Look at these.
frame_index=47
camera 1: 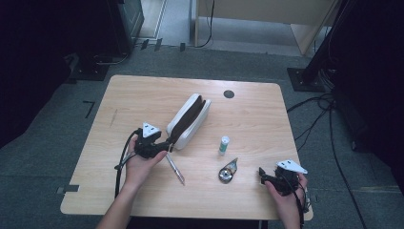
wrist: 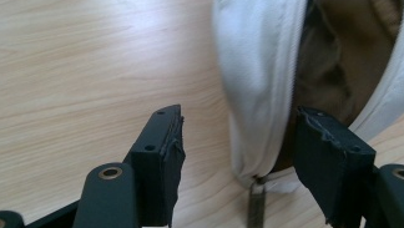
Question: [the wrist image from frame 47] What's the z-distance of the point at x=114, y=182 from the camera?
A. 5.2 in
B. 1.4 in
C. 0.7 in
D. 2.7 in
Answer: D.

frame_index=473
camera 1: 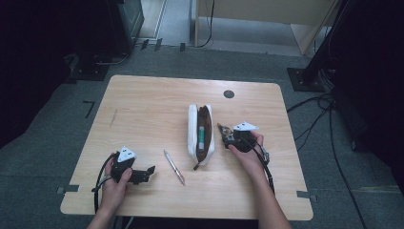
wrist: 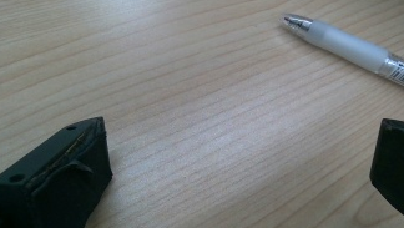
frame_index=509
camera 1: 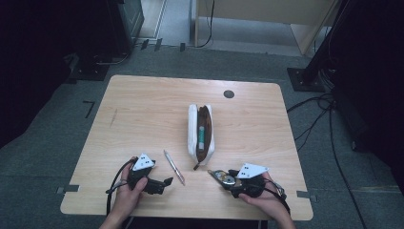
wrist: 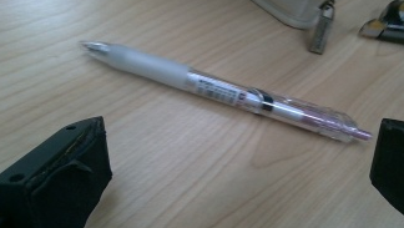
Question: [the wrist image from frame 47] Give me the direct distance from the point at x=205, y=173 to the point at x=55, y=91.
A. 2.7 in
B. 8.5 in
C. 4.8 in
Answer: C.

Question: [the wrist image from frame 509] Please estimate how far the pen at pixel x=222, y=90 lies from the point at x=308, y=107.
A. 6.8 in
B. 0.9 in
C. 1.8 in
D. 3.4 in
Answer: C.

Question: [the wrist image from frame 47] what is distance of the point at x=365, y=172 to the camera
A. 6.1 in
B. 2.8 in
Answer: B.

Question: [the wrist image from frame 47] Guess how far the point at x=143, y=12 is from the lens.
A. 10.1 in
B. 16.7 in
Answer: A.

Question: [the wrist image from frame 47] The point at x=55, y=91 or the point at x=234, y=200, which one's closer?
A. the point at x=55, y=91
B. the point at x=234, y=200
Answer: B.

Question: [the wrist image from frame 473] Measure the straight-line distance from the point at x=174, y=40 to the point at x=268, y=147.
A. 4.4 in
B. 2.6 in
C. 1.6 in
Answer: B.

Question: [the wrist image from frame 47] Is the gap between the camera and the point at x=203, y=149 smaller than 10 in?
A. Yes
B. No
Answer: A.

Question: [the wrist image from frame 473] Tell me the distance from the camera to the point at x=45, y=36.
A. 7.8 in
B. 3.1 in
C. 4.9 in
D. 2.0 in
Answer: C.

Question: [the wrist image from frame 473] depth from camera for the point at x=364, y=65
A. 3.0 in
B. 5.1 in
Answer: B.

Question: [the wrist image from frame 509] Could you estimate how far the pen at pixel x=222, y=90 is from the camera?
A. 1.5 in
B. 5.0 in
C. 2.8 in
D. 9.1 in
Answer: B.

